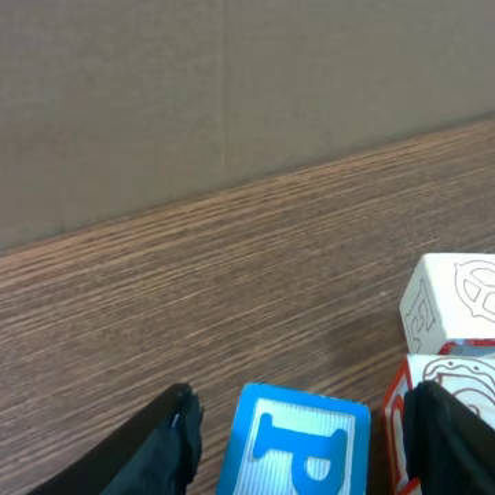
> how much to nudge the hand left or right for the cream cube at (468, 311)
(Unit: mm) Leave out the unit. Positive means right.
47
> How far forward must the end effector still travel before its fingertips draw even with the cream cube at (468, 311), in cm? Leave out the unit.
3.8
